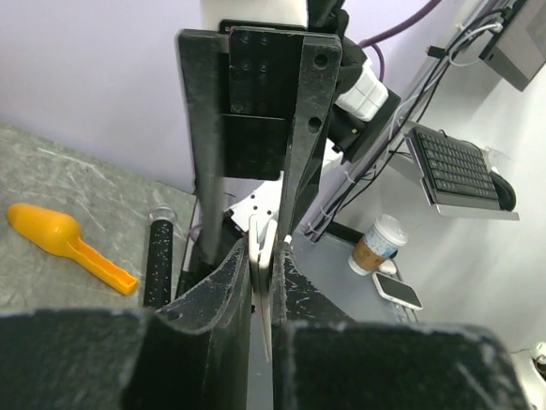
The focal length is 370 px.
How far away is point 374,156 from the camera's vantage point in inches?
30.20

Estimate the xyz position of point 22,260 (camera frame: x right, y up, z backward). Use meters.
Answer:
(-0.348, -0.077, -0.513)

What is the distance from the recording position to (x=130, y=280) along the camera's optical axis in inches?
21.33

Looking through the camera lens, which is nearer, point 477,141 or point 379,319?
point 379,319

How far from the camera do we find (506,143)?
921mm

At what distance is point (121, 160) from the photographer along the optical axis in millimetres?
805

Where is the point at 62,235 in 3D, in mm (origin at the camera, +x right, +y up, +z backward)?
(-304, -43, -533)

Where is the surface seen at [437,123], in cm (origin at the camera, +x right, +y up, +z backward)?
(40.0, 19.8, -88.0)

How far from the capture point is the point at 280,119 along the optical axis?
22.0 cm

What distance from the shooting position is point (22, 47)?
26.10 inches

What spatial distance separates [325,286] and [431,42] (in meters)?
0.54

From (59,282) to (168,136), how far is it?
373mm

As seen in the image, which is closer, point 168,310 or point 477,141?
point 168,310

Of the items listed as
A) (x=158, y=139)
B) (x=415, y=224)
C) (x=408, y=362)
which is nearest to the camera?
(x=408, y=362)

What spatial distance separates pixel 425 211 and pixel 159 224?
2.445 ft

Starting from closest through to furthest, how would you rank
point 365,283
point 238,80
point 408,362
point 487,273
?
1. point 408,362
2. point 238,80
3. point 365,283
4. point 487,273

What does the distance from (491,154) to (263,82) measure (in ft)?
3.04

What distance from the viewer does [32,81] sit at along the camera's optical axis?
0.70 m

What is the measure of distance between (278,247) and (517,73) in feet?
2.60

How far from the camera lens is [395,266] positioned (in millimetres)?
984

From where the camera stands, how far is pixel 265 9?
198 millimetres

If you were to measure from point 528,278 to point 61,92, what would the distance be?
1441 millimetres

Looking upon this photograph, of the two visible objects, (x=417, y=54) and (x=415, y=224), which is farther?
(x=415, y=224)
